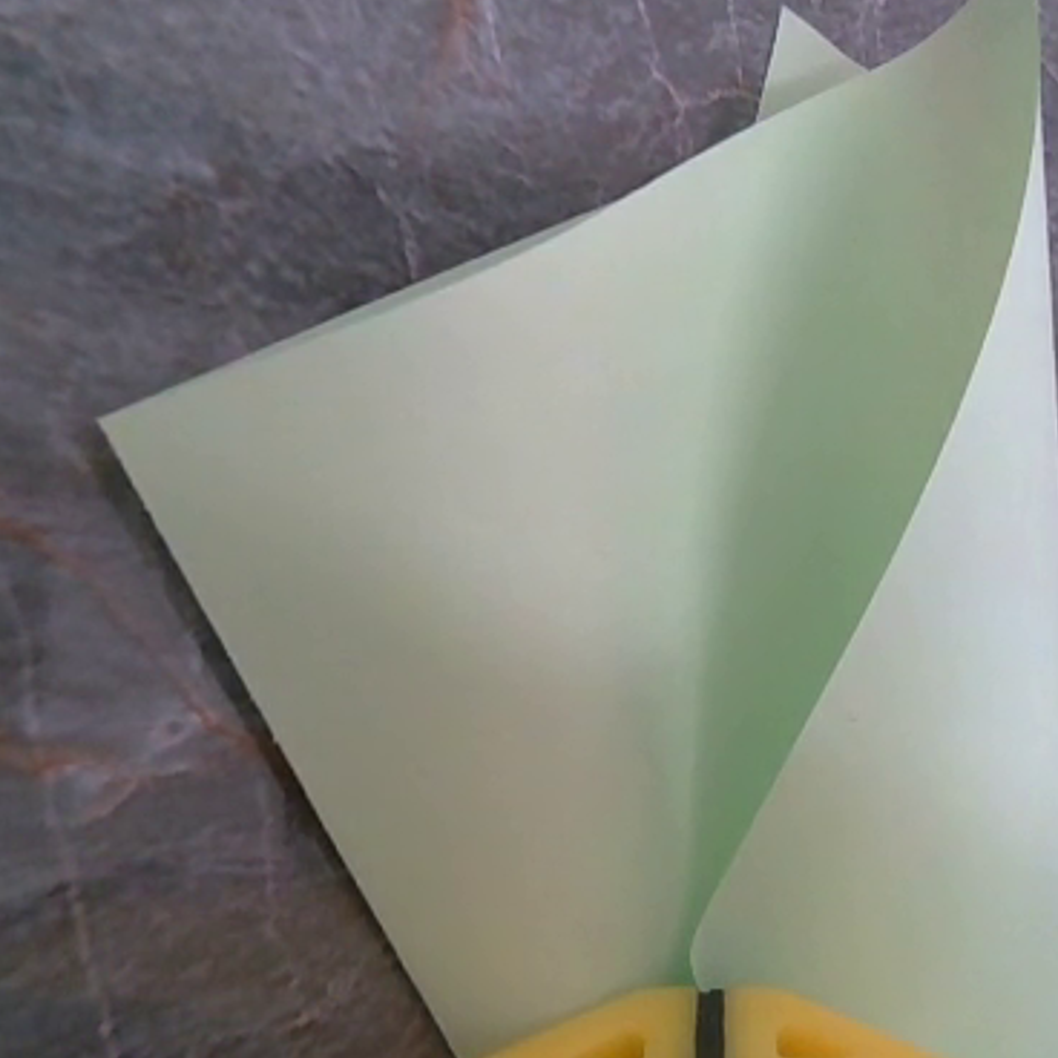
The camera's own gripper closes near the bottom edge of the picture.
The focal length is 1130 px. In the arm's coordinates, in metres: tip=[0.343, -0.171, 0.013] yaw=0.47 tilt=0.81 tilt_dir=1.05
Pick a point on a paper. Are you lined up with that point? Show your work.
Paper: pixel (622, 562)
Going straight down, the gripper lands at: (677, 1033)
Gap right in the picture ≈ -0.008 m
Gap up in the picture ≈ 0.041 m
Picture right, in the arm's axes = (cos(yaw), sin(yaw)) = (cos(0.47), sin(0.47)) = (0.892, 0.453)
Picture up, in the arm's axes = (-sin(yaw), cos(yaw)) = (-0.453, 0.892)
Move = gap right * picture right + gap up * picture up = -0.008 * (0.892, 0.453) + 0.041 * (-0.453, 0.892) = (-0.026, 0.033) m
Target = tip + move = (0.343, -0.171) + (-0.026, 0.033) = (0.317, -0.138) m
Distance to move = sqrt((-0.026)^2 + 0.033^2) = 0.042 m
Lined up (within 0.02 m)? 0.042 >= 0.02, so no
